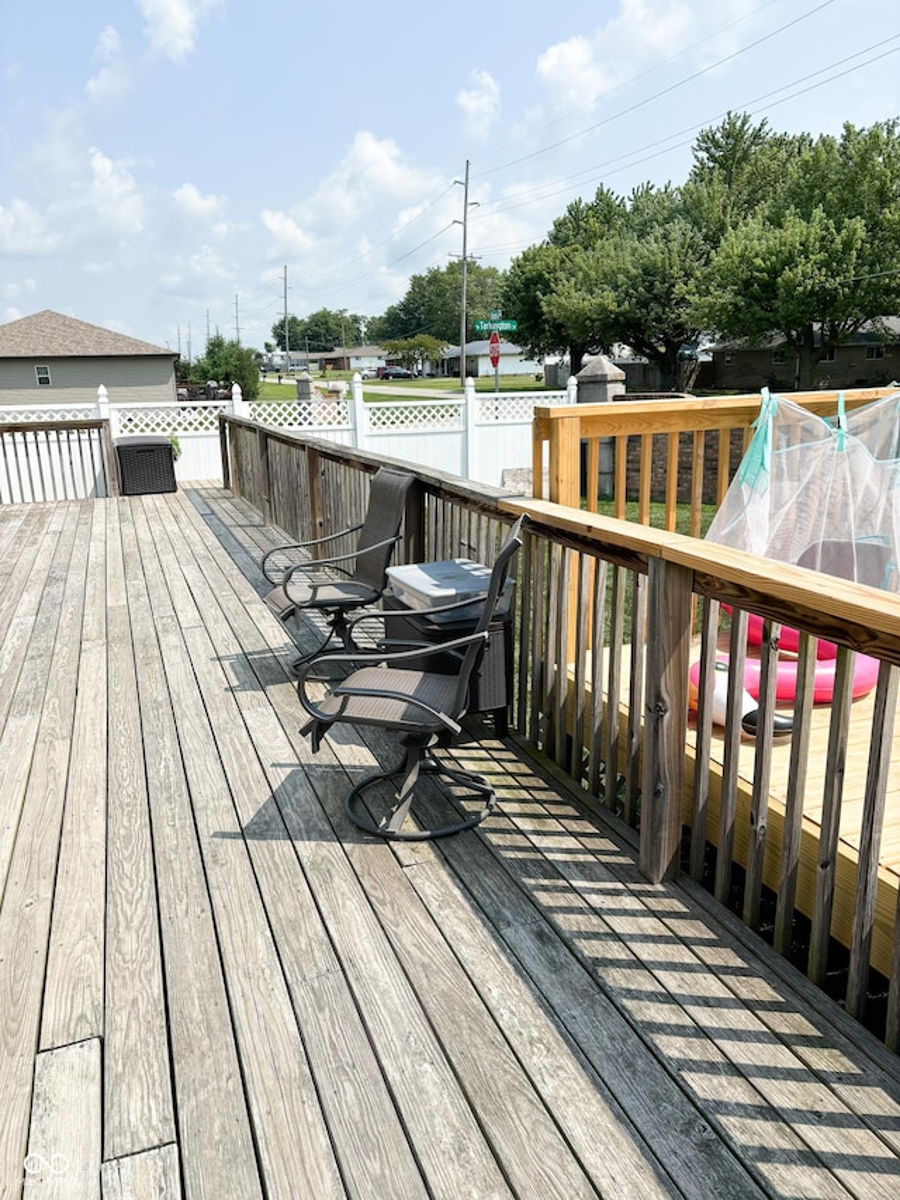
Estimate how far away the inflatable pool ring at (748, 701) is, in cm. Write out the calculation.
Edges: (696, 663), (782, 737)
Real span ≈ 37.2 cm
Span in the image = sqrt((782 - 696)^2 + (737 - 663)^2) = 113 px
Focal length ≈ 870 px
Distance = focal length * real span / span in the image = 870 * 37.2 / 113 = 286.4 cm
